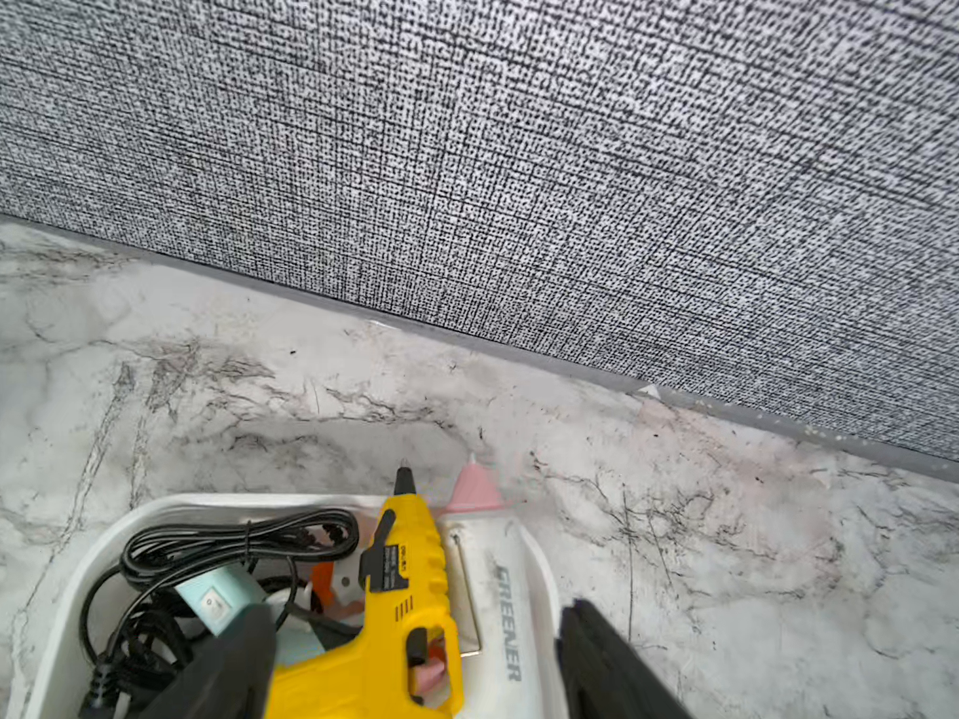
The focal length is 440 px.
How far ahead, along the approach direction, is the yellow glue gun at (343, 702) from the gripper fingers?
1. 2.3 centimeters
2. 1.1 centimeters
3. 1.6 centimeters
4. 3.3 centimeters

4. 3.3 centimeters

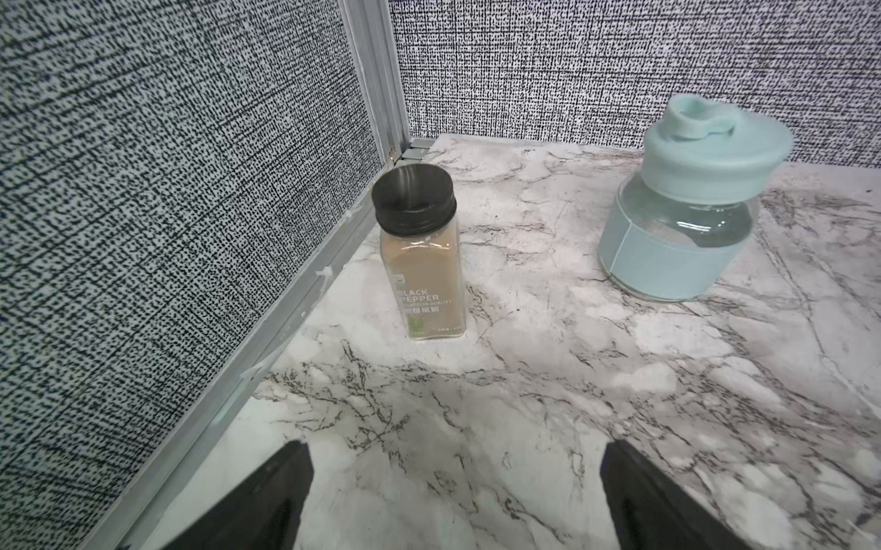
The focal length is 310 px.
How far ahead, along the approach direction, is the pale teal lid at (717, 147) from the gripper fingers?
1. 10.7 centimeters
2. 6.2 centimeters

1. 10.7 centimeters

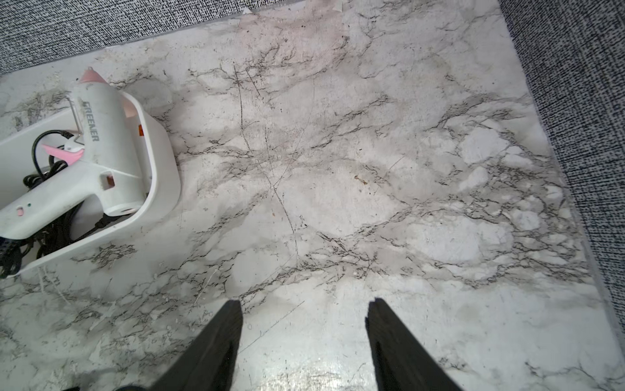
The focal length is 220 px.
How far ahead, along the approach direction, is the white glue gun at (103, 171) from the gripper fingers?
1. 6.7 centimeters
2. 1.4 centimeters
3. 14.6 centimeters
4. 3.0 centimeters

3. 14.6 centimeters

